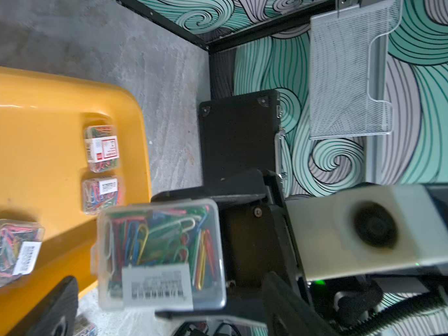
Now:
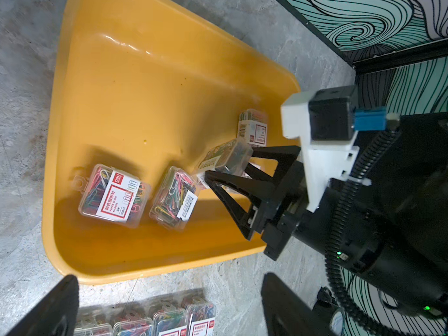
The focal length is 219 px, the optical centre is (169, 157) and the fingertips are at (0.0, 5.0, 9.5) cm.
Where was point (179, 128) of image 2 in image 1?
out of view
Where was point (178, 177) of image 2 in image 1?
[5, 233]
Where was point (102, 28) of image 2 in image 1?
out of view
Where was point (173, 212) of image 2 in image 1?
[7, 271]
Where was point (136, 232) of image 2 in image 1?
out of view
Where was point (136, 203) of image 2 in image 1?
out of view
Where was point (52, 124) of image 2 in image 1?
out of view
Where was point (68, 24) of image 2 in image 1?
out of view
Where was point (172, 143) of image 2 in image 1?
out of view
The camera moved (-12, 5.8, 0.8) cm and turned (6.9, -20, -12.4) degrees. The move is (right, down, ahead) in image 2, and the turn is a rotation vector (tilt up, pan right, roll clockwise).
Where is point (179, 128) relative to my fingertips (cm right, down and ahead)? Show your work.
Match in image 1: out of view, so can't triangulate
Depth ~ 30.7 cm
Right of the camera ~ 1.5 cm
Down from the camera ~ -3.8 cm
Offset = (right, down, depth) - fingertips = (1.5, -3.8, 30.7) - (0.0, 5.0, 9.5) = (1.5, -8.8, 21.2) cm
Between the fingers? no
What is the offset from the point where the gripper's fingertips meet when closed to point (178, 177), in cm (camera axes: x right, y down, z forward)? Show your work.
Match in image 1: (5, 233)
Lens distortion: small
With the camera's turn undone = (5, 233) rotated by (-6.9, 20, 12.4) degrees = (86, 222)
Parallax in x = 86 - 178 = -92 px
Pixels from centre = 86 - 169 = -83 px
Depth = (focal length * move right - pixels from centre * move ahead) / parallax = (219 * (-12) - (-83) * 0.8) / (-92) = (-2628 - (-66.4)) / (-92) = -2561.6 / (-92) = 27.8 cm
Right of the camera ~ 1.2 cm
Down from the camera ~ 2.4 cm
Offset = (right, down, depth) - fingertips = (1.2, 2.4, 27.8) - (0.0, 5.0, 9.5) = (1.2, -2.6, 18.3) cm
Between the fingers? no
